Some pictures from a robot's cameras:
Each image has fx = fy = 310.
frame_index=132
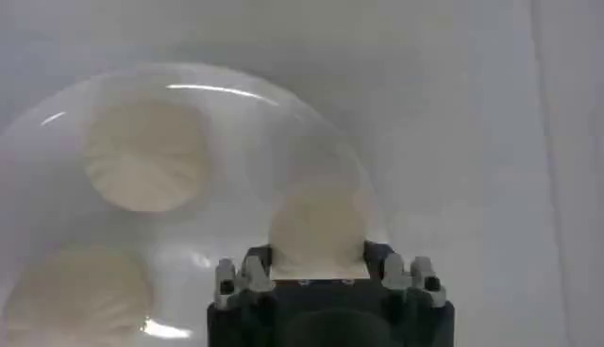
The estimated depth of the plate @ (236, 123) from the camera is 23.1 centimetres.
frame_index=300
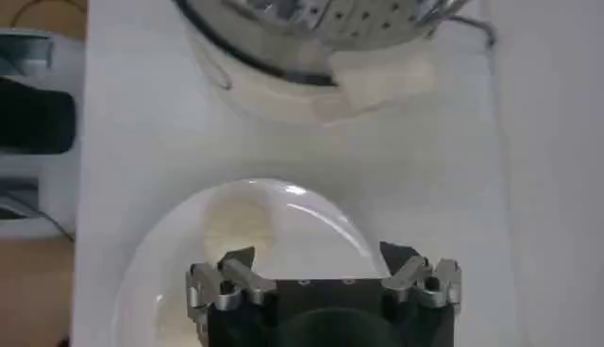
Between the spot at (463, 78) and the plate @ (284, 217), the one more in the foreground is the plate @ (284, 217).
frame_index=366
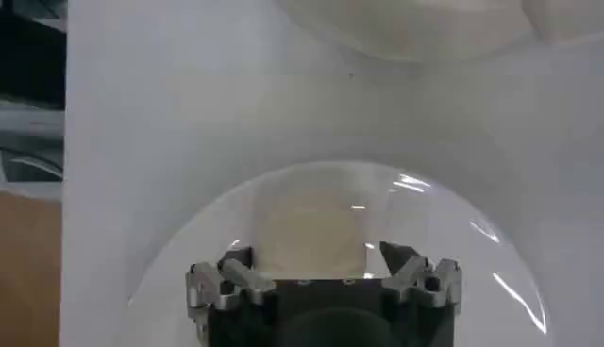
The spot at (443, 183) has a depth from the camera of 23.3 centimetres.
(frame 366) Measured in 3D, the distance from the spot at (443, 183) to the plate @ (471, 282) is 7.5 centimetres.
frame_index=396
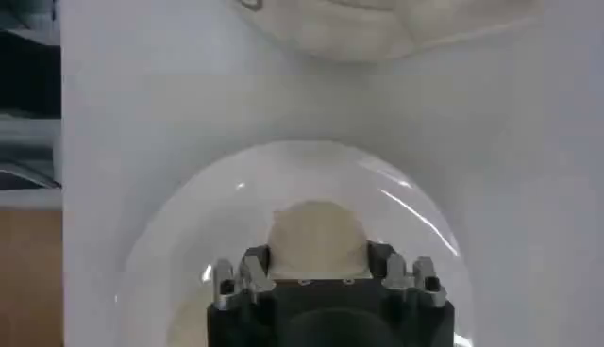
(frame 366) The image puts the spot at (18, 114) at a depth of 67.5 centimetres.
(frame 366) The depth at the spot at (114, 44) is 23.2 centimetres.
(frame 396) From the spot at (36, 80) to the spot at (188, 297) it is 67.1 centimetres.
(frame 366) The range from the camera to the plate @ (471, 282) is 22.5 centimetres.
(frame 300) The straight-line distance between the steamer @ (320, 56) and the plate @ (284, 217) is 22.3 centimetres.
